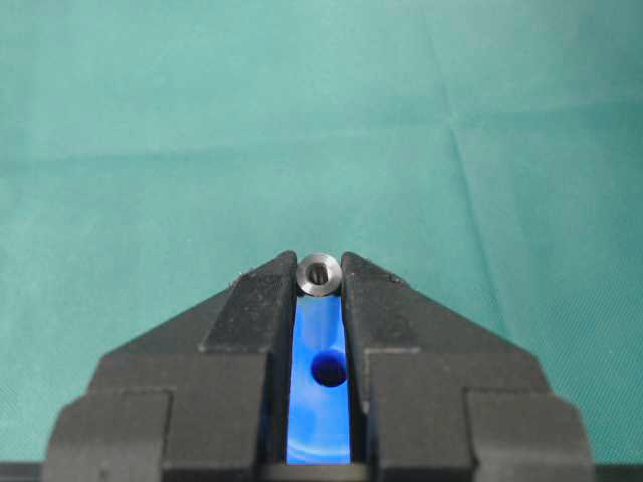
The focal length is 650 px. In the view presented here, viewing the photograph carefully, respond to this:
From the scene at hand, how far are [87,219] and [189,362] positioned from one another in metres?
0.24

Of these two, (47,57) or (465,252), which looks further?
(47,57)

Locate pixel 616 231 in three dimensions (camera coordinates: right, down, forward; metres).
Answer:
(0.141, -0.009, 0.307)

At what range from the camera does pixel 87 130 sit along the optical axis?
33.2cm

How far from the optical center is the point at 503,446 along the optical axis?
0.08 metres

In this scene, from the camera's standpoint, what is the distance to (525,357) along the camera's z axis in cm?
9.3

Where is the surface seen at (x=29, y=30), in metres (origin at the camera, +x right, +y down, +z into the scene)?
(-0.160, -0.122, 0.362)

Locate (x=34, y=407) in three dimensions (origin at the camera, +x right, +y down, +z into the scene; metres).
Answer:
(-0.116, 0.064, 0.268)

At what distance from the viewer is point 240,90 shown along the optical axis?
34.4 cm

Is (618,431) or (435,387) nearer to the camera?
(435,387)

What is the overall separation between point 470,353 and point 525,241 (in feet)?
0.74

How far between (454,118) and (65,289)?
20.7 cm

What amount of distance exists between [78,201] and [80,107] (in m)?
0.06

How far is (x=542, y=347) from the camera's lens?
0.28 metres

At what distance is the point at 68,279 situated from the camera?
29.4 centimetres

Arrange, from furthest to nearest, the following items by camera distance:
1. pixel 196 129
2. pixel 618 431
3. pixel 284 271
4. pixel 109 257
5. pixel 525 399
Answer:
pixel 196 129, pixel 109 257, pixel 618 431, pixel 284 271, pixel 525 399

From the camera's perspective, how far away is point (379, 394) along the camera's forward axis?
88mm

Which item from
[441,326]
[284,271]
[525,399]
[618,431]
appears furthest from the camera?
[618,431]

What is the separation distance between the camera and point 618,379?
275mm

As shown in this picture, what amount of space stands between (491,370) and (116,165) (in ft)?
0.89

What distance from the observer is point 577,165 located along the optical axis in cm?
32.4

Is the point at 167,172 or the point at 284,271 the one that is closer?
the point at 284,271
